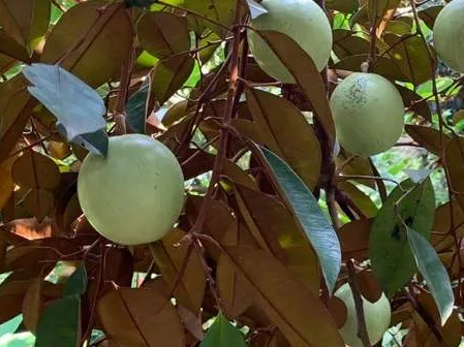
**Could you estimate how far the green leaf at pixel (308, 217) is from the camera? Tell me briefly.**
It's 61.6 cm away.

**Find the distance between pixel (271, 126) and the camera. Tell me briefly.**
I'd say 74.8 cm.

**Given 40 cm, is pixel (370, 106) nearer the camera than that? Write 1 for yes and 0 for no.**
0

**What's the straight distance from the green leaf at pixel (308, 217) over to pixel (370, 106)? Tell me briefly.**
It's about 21.7 cm.

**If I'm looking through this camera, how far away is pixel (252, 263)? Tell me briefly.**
Pixel (252, 263) sits about 67.0 cm away.

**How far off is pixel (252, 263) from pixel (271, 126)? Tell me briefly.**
It's about 11.6 cm.

